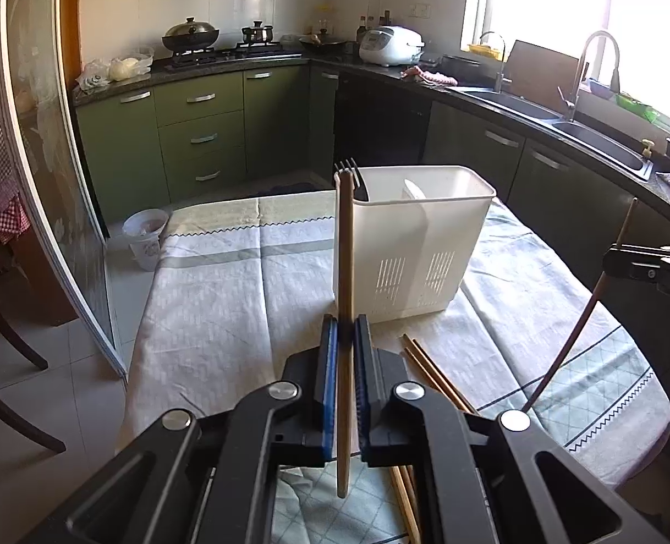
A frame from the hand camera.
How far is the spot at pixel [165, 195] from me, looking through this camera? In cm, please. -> 163
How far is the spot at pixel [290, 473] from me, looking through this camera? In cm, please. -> 24
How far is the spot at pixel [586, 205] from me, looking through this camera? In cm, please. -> 76
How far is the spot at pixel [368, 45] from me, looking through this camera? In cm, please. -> 140
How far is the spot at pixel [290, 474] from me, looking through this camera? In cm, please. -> 24
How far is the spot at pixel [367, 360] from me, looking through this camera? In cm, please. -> 9
